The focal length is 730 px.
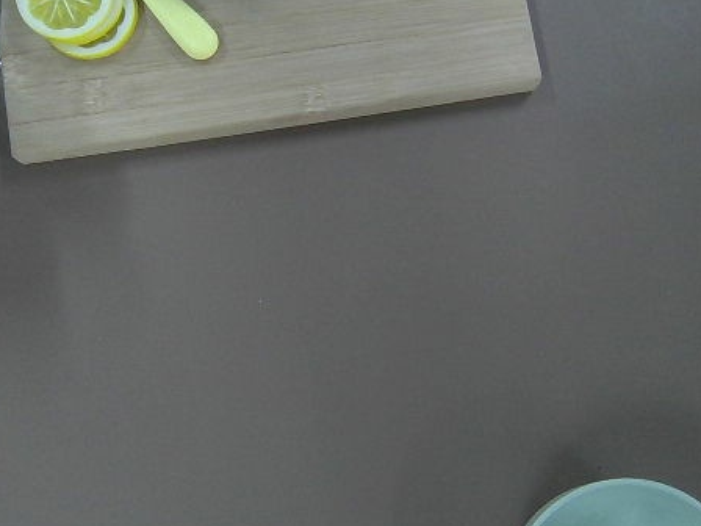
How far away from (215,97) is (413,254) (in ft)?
0.510

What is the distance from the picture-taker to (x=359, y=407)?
437 millimetres

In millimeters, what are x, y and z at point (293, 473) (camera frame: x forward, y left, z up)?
(429, 34, -126)

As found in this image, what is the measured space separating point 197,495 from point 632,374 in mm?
274

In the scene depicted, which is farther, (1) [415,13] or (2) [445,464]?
(1) [415,13]

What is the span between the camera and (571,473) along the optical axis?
439 millimetres

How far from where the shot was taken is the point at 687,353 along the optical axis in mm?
453

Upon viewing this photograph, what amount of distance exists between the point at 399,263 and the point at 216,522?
190mm

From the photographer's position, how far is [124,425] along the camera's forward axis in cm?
42.8

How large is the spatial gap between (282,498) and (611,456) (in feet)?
0.657

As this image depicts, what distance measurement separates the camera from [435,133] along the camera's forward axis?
46.6cm

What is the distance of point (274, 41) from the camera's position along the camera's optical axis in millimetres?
456

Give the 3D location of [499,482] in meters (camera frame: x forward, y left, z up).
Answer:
(0.436, -0.090, -0.132)

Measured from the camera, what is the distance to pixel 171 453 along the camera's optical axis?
0.427m

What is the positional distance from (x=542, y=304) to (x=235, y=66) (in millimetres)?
240

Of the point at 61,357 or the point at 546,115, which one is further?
the point at 546,115

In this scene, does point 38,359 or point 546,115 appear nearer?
point 38,359

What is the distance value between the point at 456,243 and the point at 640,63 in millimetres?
171

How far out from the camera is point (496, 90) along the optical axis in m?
0.464

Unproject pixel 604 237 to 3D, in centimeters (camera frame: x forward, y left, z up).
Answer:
(46.2, -15.9, 1.6)

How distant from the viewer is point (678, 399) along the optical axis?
0.449 metres
